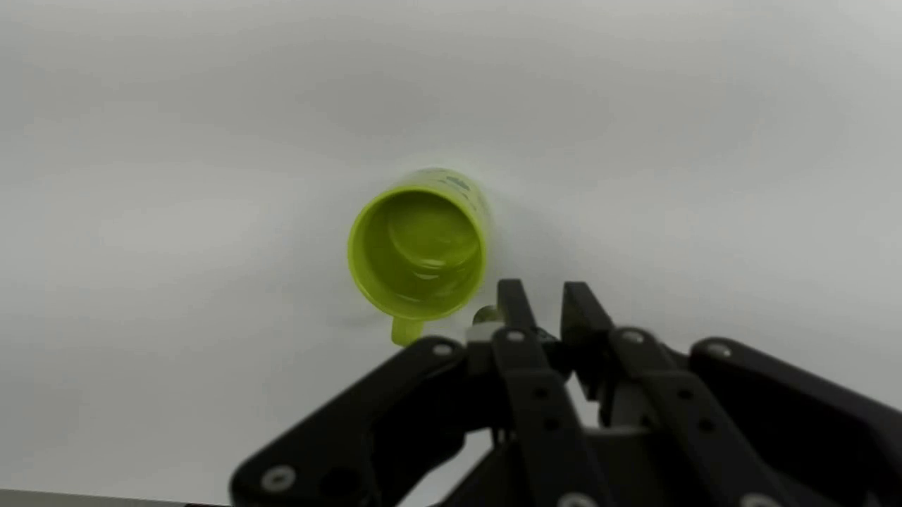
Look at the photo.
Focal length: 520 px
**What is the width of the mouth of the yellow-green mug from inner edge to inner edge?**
7.8 centimeters

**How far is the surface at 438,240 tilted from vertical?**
88°

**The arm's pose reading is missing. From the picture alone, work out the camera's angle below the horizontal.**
71°

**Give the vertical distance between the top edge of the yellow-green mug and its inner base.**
9.1 centimeters

